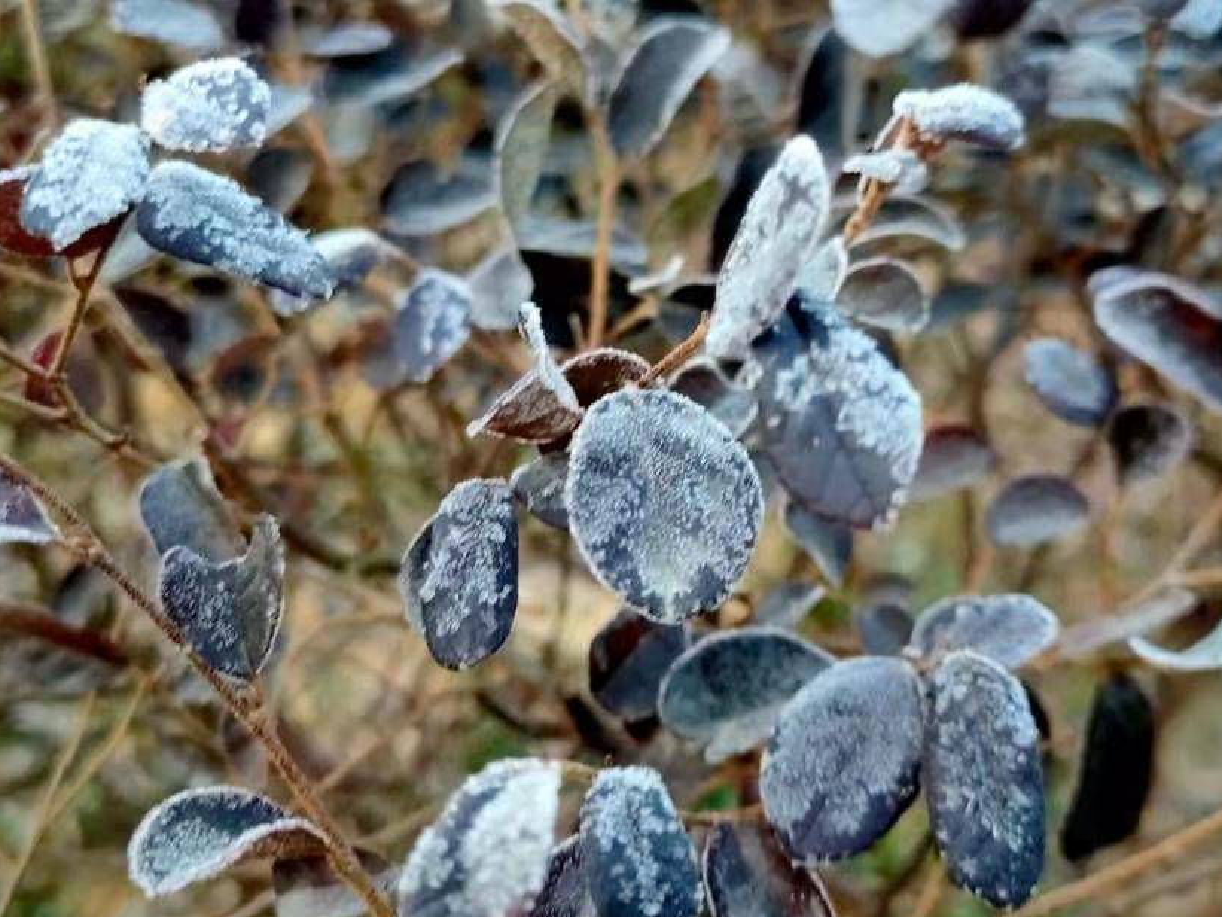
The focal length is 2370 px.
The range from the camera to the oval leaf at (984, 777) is 281 mm.
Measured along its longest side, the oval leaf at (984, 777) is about 30 mm.
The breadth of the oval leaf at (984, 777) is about 14 mm.
